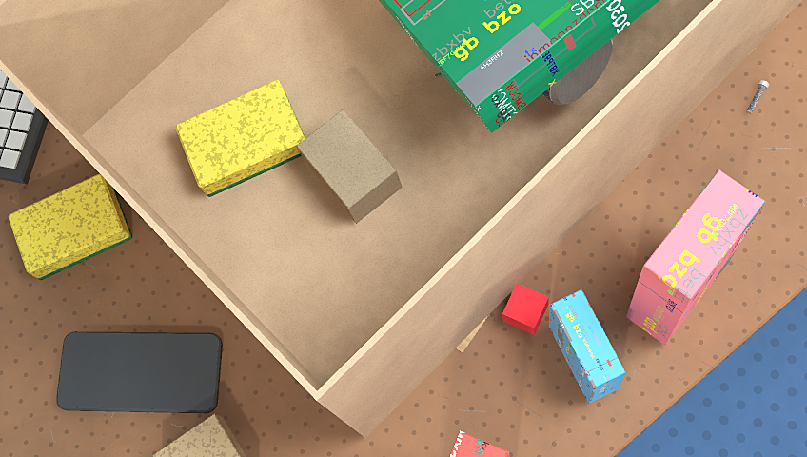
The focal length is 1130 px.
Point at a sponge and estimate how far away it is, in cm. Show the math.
Pixel: (69, 227)
Opposite edges: (54, 194), (84, 260)
Apparent size = sqrt((84 - 54)^2 + (260 - 194)^2) = 72 px
True size: about 6.6 cm
Distance from the camera = focal length * true size / apparent size = 1130 * 6.6 / 72 = 103.6 cm
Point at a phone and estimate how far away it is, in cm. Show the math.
Pixel: (140, 372)
Opposite edges: (59, 370), (218, 373)
Apparent size = sqrt((218 - 59)^2 + (373 - 370)^2) = 159 px
True size: about 14.4 cm
Distance from the camera = focal length * true size / apparent size = 1130 * 14.4 / 159 = 102.3 cm
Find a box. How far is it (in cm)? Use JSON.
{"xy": [693, 256], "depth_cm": 79.3}
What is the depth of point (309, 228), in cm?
101.0
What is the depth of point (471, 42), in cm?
88.3
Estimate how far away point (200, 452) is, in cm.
93.6
